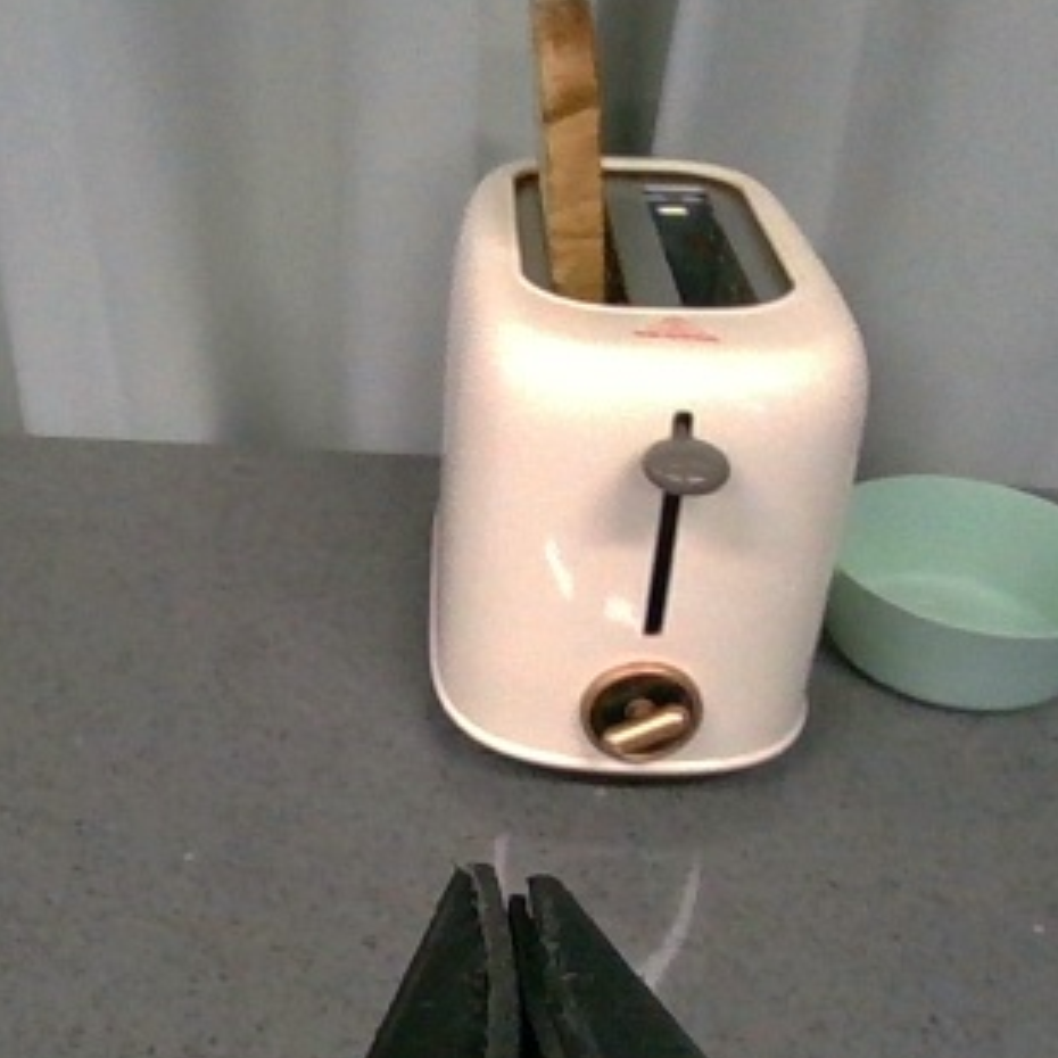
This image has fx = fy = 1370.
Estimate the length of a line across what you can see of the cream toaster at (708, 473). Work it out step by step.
Physical span ~ 12.9 cm
Endpoints: (443, 454), (852, 484)
Span in pixels = sqrt((852 - 443)**2 + (484 - 454)**2) = 410 px
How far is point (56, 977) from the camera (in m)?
0.406
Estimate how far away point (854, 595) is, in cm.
51.9
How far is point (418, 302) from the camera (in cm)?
64.1
